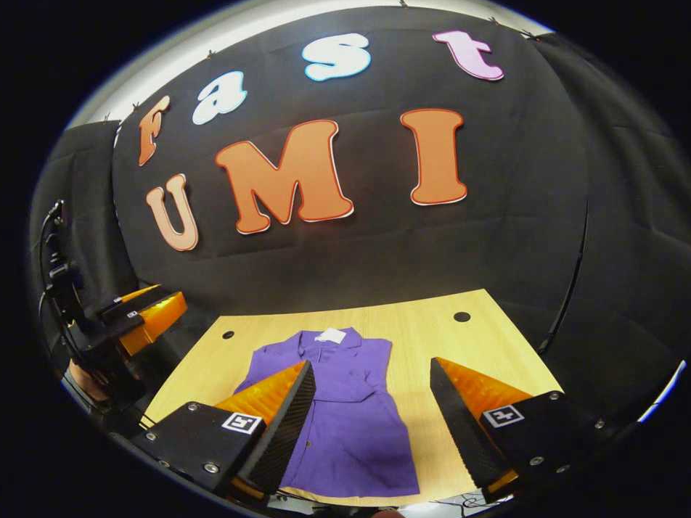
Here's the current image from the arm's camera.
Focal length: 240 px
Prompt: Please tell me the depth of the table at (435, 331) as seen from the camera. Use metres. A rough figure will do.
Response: 0.62 meters.

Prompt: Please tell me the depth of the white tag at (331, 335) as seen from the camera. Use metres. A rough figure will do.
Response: That's 0.69 meters.

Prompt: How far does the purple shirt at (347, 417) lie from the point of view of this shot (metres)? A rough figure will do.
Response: It's about 0.38 meters away.

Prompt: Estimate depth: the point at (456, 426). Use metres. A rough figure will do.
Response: The depth is 0.07 meters.

